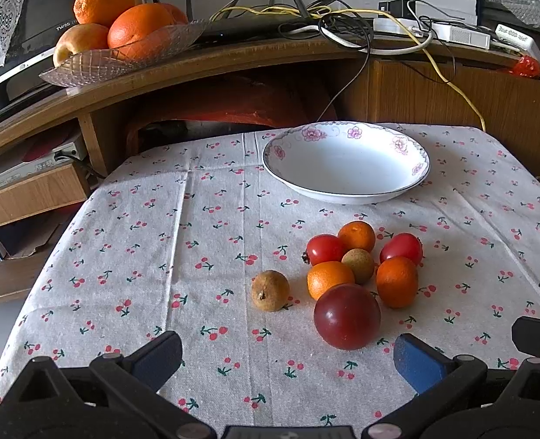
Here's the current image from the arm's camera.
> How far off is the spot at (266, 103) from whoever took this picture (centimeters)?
47.8 cm
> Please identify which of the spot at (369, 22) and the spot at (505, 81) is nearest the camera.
The spot at (505, 81)
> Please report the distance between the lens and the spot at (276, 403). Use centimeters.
16.5 cm
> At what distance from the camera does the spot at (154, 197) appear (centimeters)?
36.5 cm
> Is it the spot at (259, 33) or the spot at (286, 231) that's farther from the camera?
The spot at (259, 33)
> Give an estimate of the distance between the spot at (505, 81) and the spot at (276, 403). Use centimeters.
58.2 cm
